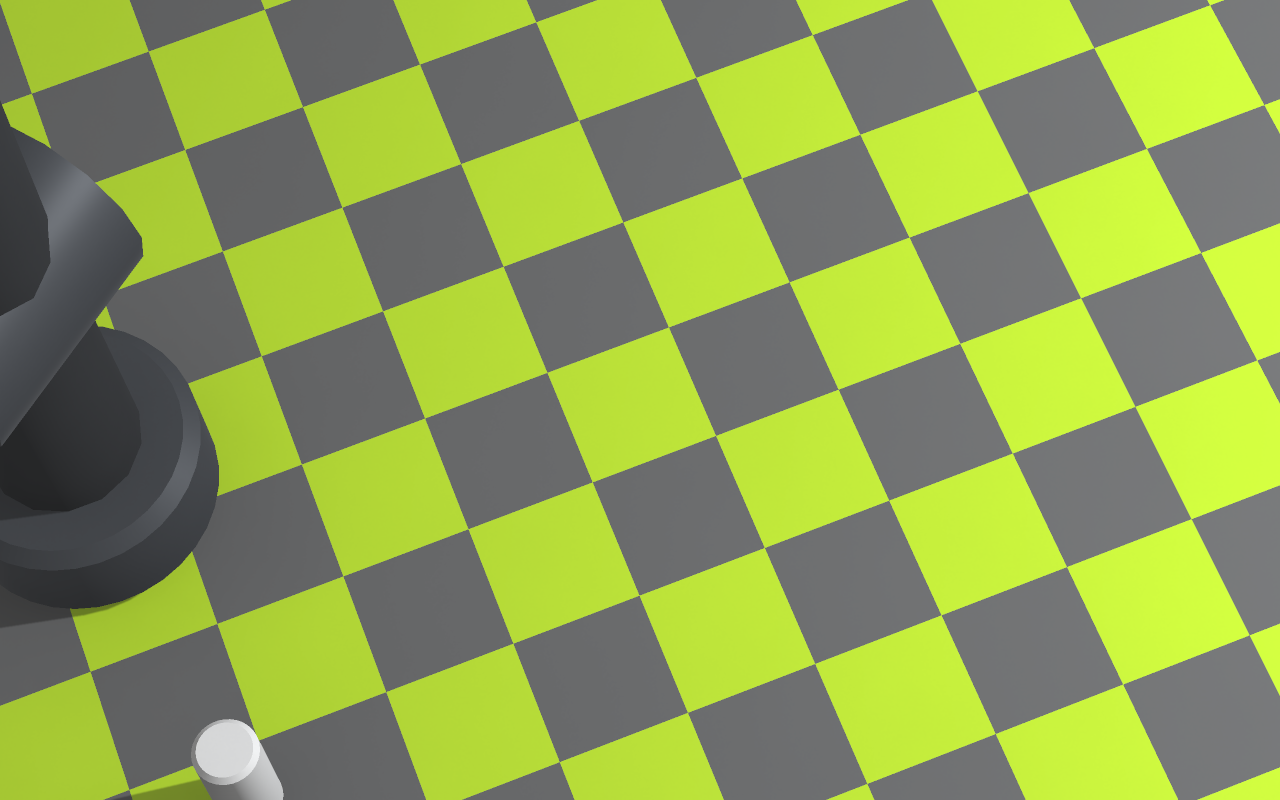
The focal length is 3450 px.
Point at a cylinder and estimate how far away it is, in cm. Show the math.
Pixel: (234, 763)
Edges: (203, 783), (264, 752)
Span in pixels = √((264 − 203)² + (783 − 752)²) = 68 px
True span ≈ 1.8 cm
Distance = focal length × true span / span in pixels = 3450 × 1.8 / 68 = 91.3 cm
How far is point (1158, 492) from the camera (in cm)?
94.2
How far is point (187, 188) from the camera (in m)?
1.007
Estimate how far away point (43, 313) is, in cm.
83.4
